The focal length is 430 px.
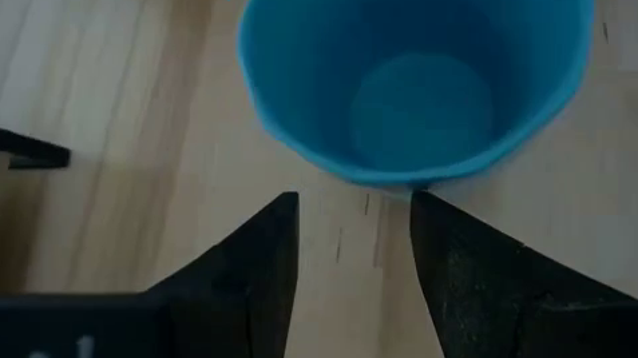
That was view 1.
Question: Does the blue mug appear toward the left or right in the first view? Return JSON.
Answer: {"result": "right"}

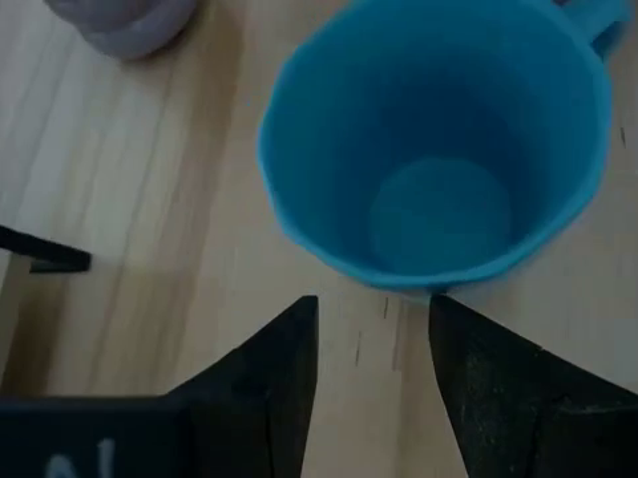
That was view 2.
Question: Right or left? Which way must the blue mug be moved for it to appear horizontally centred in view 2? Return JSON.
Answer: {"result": "left"}

